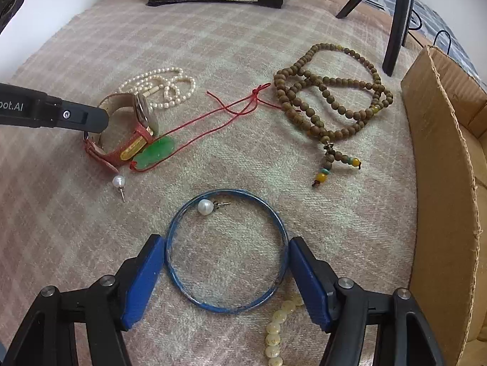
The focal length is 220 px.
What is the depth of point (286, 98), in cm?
14.6
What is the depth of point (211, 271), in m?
0.11
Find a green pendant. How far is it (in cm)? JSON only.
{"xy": [163, 147], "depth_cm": 14.3}
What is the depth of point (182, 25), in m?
0.21
